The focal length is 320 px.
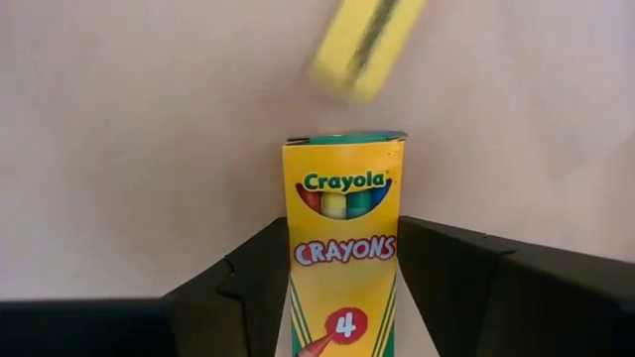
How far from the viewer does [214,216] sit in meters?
0.107

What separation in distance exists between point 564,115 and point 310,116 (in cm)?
10.1

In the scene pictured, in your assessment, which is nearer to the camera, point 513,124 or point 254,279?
point 254,279

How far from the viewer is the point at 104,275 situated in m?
0.103

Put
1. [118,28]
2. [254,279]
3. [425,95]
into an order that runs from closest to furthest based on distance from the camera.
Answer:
[254,279], [118,28], [425,95]

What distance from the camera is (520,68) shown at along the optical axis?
0.386 ft

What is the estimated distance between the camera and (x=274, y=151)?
0.348 feet

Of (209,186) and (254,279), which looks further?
(209,186)

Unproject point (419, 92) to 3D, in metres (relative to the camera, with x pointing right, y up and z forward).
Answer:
(0.035, 0.029, 0.112)

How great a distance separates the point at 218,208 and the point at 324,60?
0.058m

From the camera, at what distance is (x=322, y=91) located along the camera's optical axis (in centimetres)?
10.5

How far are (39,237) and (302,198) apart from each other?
81 millimetres

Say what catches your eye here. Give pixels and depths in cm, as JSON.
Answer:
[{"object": "yellow Crayola crayon box", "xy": [341, 198], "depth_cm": 9.7}]

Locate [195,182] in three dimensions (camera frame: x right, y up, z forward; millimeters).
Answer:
(-39, -2, 103)

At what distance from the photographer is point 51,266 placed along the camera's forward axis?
100 mm

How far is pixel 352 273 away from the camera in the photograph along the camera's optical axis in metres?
0.102

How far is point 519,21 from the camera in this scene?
0.372ft

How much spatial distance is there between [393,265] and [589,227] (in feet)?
0.334
